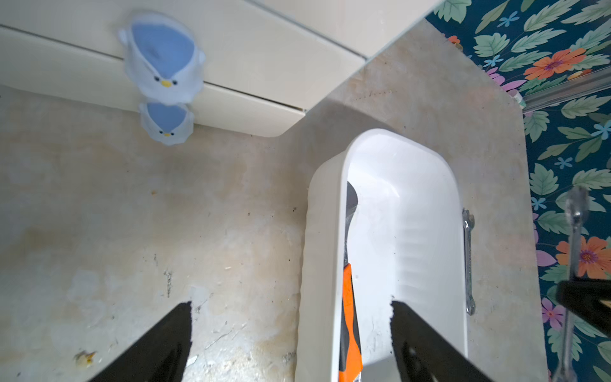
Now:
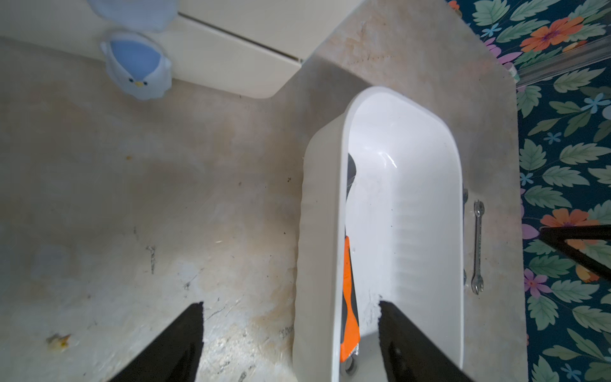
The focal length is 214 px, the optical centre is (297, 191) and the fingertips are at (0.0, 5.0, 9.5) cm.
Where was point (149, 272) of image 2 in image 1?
[165, 296]
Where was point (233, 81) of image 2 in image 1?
[246, 125]
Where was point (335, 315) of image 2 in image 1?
[334, 335]
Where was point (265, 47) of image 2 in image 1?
[274, 102]
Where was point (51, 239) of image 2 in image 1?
[85, 265]
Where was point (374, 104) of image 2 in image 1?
[372, 144]
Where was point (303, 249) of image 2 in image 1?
[306, 274]
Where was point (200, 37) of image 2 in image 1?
[220, 96]
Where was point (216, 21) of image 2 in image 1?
[233, 85]
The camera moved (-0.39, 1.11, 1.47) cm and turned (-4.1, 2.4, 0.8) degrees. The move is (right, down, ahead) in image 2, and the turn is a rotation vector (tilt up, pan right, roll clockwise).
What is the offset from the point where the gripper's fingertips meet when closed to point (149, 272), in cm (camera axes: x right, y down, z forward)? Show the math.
Match in image 1: (165, 296)
Lens distortion: small, but non-square pixels can throw off triangulation
Depth by eye ≈ 13.2 cm
Right of the camera ≈ -9.2 cm
Down from the camera ≈ 4.7 cm
From the fingertips = (right, down, depth) - fingertips = (-9.2, 4.7, 13.2) - (0.0, 5.0, 9.5) = (-9.2, -0.3, 3.7) cm
Would closing now pinch that exact spot? no
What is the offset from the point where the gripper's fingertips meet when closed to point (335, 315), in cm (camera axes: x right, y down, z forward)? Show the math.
Match in image 1: (334, 335)
Lens distortion: small
Corrected for the turn = (334, 335) rotated by (4.1, -2.4, -0.8) degrees = (325, 312)
Shift in x = 325 - 335 = -10 px
Pixels from centre = 325 - 297 = 28 px
Depth = (focal length · move right - pixels from centre · move ahead) / shift = (214 · (-0.39) - 28 · 1.47) / (-10) = (-83.46 - 41.16) / (-10) = -124.62 / (-10) = 12.5 cm
Right of the camera ≈ 2.3 cm
Down from the camera ≈ 6.8 cm
From the fingertips = (right, down, depth) - fingertips = (2.3, 6.8, 12.5) - (0.0, 5.0, 9.5) = (2.3, 1.8, 3.0) cm
Would closing now pinch that exact spot? no
